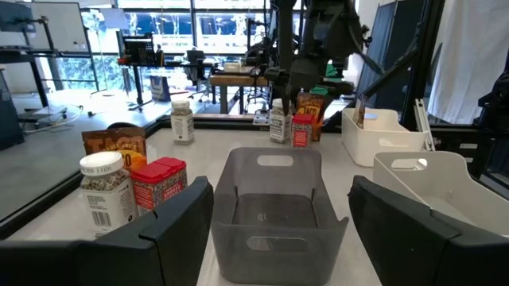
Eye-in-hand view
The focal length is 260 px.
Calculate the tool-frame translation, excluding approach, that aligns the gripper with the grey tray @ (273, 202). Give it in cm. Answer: right: 1.8 centimetres, then down: 18.3 centimetres
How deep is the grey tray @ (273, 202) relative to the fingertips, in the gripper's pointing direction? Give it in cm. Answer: 28.3 centimetres
